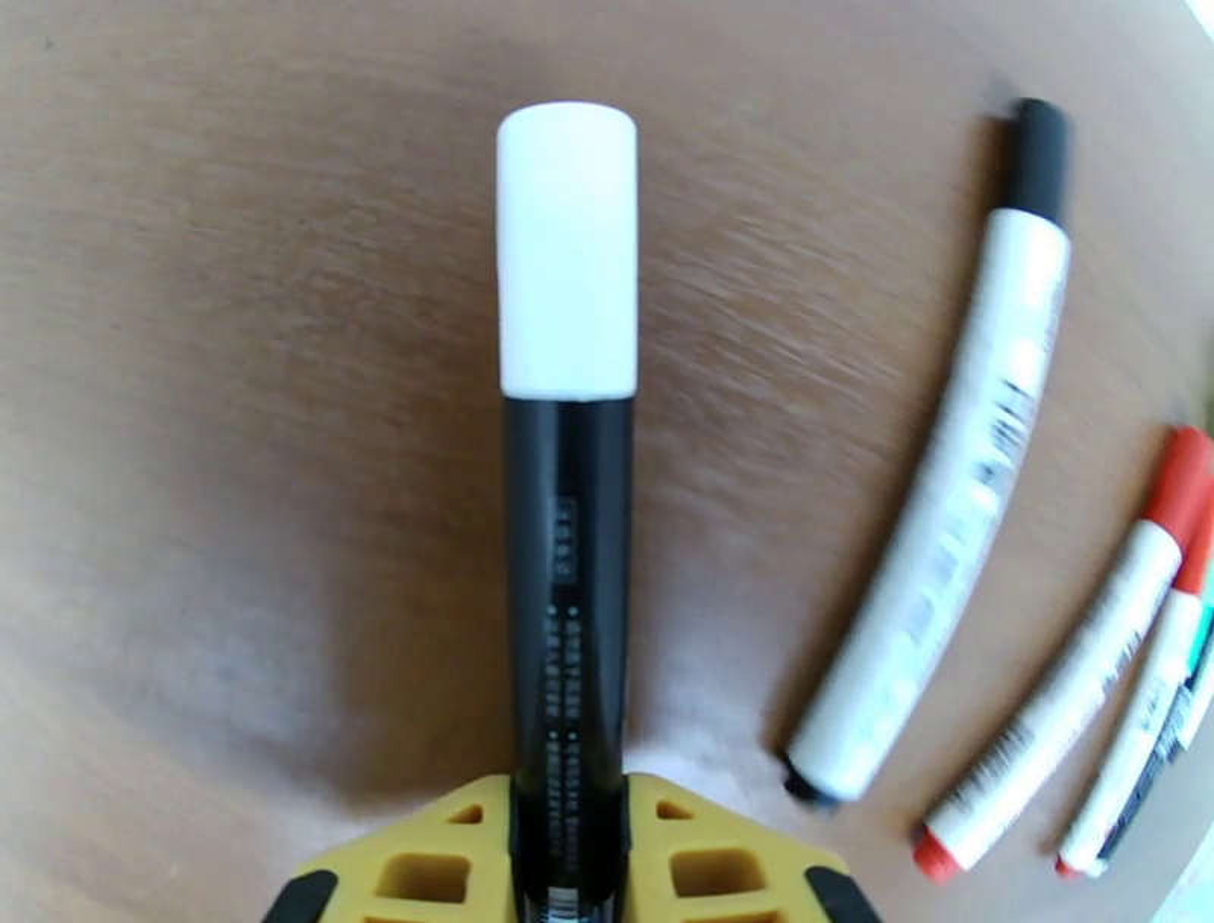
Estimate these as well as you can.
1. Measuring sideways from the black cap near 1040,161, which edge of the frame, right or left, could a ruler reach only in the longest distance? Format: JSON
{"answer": "left"}
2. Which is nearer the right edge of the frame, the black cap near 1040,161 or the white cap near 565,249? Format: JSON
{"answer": "the black cap"}
